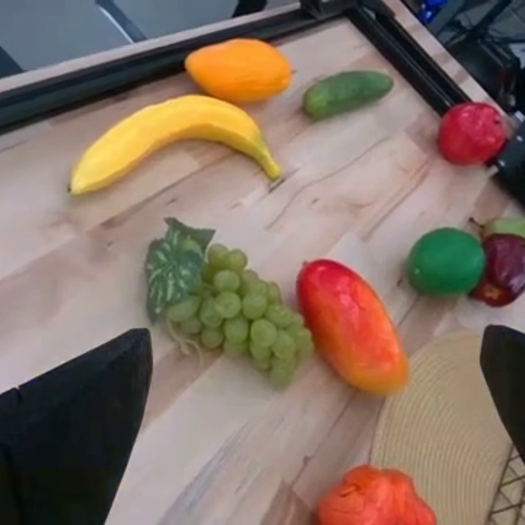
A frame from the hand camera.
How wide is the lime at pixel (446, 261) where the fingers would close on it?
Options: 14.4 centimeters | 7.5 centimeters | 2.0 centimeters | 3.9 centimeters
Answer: 7.5 centimeters
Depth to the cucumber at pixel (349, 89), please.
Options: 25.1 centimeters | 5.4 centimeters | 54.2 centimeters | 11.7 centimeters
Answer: 54.2 centimeters
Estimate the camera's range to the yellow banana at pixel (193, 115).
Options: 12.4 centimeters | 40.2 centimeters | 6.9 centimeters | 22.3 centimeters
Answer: 40.2 centimeters
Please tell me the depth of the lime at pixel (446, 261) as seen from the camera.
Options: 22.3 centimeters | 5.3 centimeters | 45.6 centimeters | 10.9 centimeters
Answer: 45.6 centimeters
